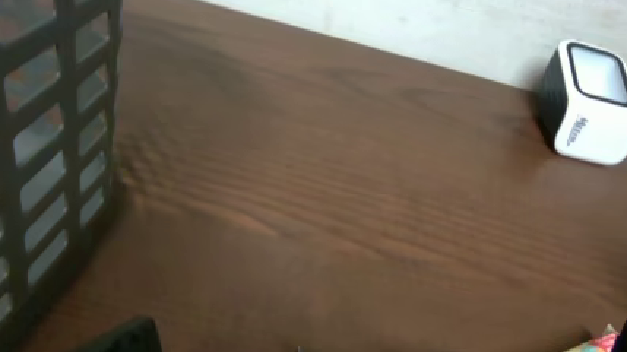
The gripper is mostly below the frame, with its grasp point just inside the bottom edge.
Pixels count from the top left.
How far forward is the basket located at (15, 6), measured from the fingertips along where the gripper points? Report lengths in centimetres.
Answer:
7.9
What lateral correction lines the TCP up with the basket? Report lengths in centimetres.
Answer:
11.1 to the left
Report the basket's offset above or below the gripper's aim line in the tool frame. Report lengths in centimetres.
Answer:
5.6 up
